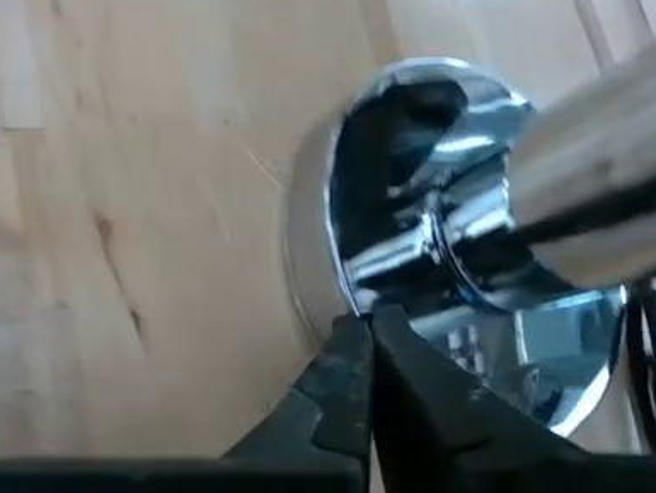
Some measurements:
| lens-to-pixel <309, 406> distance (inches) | 2.7 |
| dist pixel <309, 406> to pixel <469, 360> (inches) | 3.0 |
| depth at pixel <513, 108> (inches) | 6.0 |
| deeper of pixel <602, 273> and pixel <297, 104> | pixel <297, 104> |
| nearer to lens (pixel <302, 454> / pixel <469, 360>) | pixel <302, 454> |
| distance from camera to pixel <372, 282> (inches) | 5.0 |
